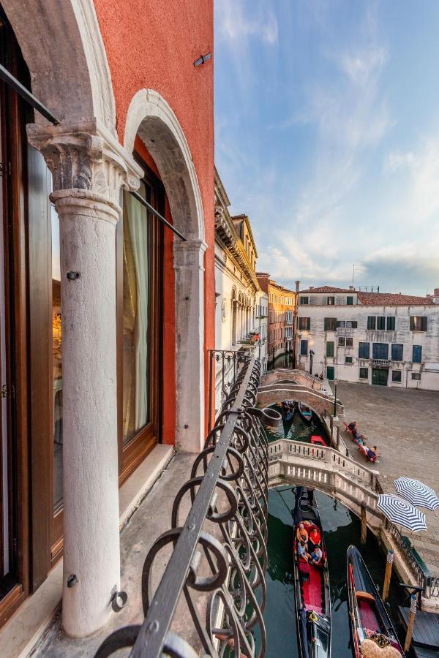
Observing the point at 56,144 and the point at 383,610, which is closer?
the point at 56,144

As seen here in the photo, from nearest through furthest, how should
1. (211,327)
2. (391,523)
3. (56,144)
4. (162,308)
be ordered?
1. (56,144)
2. (162,308)
3. (211,327)
4. (391,523)

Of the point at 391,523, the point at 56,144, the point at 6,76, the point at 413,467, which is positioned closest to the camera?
the point at 6,76

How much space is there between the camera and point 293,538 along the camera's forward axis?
912cm

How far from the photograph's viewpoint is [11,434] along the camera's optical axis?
1.69 meters

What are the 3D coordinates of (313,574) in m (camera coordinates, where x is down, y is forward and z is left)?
(6.76, 7.82, -2.59)

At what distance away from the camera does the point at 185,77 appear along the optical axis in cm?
321

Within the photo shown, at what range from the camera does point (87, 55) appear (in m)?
1.50

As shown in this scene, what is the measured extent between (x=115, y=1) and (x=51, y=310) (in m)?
2.02

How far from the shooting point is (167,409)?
3865 mm

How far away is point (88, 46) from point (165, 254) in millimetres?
2388

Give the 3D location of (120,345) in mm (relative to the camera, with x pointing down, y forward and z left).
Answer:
(155, 2676, 933)

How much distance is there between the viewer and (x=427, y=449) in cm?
1366

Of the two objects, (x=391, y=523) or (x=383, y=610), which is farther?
(x=391, y=523)

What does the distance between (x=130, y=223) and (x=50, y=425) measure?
7.21 feet

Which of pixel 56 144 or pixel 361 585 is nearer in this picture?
pixel 56 144

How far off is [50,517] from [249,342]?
9.79 m

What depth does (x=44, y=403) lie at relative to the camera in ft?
6.06

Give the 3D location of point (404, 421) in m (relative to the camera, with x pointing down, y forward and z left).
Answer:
(5.60, 17.19, -11.22)

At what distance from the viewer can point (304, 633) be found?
6.41 m

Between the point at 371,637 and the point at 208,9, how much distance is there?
1235 cm

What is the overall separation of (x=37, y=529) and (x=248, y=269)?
43.1 ft

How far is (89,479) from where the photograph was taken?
1.58 meters
